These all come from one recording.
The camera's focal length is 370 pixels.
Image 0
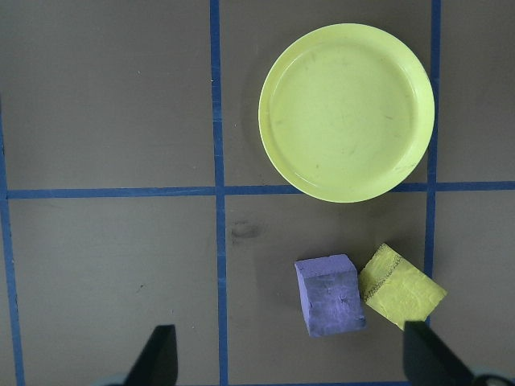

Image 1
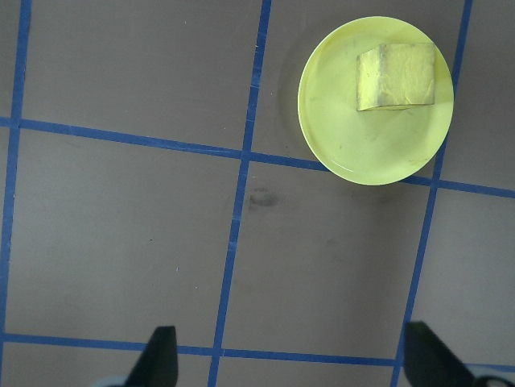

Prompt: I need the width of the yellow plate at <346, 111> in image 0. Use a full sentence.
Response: In reality, the yellow plate at <346, 111> in image 0 is 185 millimeters wide.

